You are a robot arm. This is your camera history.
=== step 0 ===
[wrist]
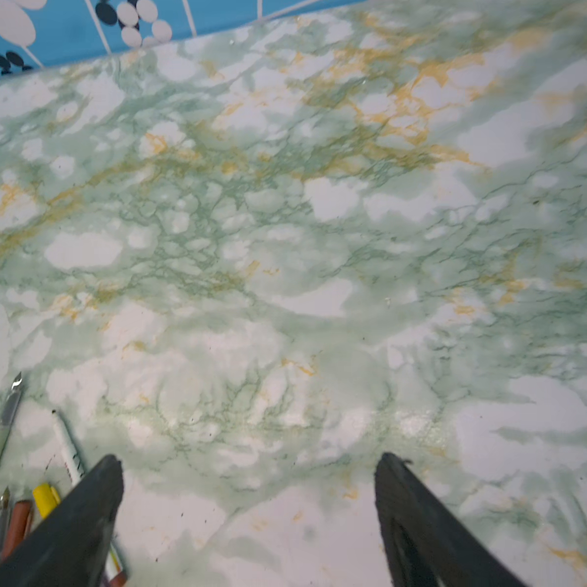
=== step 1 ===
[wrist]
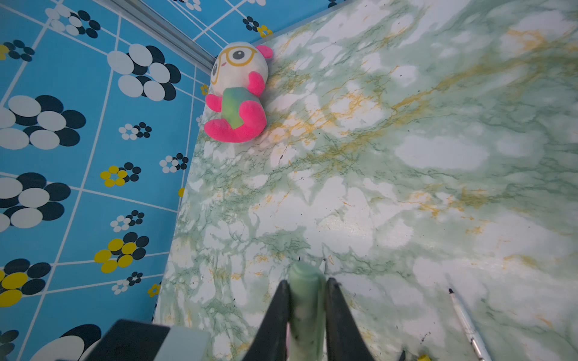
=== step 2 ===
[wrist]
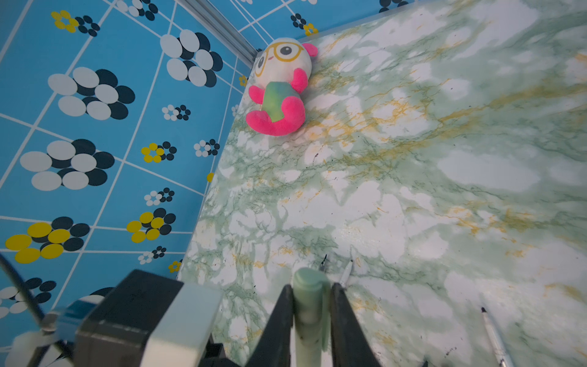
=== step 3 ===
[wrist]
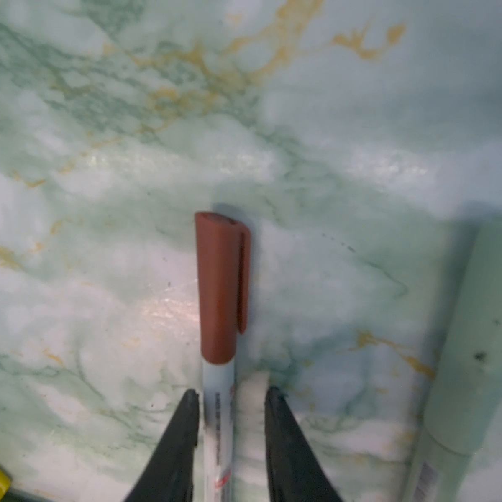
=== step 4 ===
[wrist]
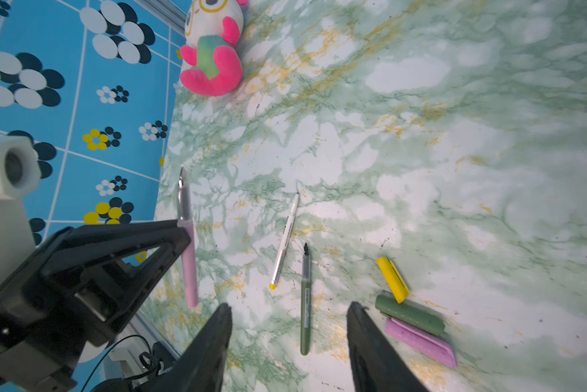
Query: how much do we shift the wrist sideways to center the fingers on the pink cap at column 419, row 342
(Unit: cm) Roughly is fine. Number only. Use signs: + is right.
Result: 4
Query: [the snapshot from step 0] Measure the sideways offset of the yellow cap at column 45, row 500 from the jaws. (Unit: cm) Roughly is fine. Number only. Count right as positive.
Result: -5
